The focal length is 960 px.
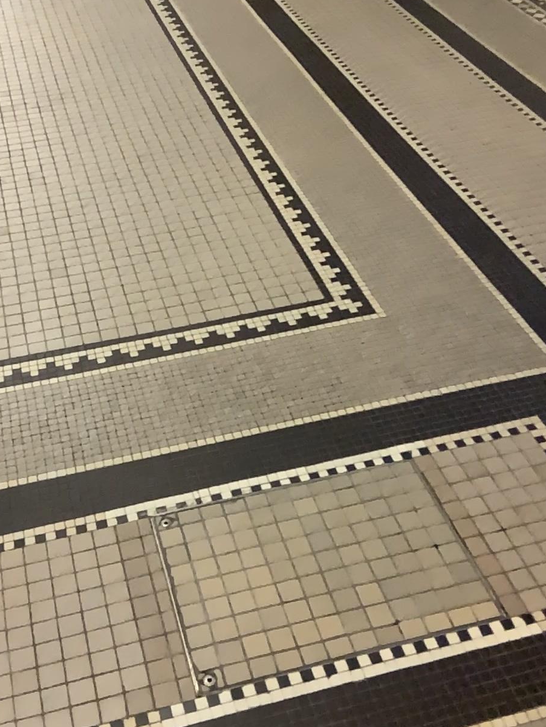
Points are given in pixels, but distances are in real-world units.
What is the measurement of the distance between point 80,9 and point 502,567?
327 centimetres

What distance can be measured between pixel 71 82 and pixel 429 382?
6.70ft

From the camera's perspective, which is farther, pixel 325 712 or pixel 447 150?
pixel 447 150

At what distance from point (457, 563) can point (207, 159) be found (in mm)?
1677

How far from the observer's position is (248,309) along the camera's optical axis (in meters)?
2.41

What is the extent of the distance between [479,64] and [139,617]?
2.65 metres

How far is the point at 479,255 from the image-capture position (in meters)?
2.59

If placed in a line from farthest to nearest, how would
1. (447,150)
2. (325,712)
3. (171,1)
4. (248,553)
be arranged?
(171,1) > (447,150) > (248,553) > (325,712)

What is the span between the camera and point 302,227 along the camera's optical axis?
106 inches

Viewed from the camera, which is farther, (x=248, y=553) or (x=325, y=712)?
(x=248, y=553)

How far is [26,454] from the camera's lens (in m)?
2.02

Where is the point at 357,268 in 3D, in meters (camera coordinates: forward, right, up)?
(2.54, 0.22, 0.25)

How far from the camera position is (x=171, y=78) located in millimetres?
3524

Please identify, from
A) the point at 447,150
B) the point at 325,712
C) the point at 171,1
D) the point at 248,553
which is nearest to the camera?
the point at 325,712

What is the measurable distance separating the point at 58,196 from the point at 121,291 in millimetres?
559

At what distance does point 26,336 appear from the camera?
7.66 ft

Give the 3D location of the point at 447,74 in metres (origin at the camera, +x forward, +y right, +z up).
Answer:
(3.53, 0.64, 1.07)

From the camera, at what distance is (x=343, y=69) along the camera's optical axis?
11.7ft

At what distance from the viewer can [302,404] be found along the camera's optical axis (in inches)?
84.0

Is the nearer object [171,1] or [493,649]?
[493,649]

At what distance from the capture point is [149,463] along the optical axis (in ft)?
6.55

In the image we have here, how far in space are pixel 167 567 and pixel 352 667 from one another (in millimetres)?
386

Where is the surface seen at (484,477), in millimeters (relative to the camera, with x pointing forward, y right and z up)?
(1967, 421, -226)
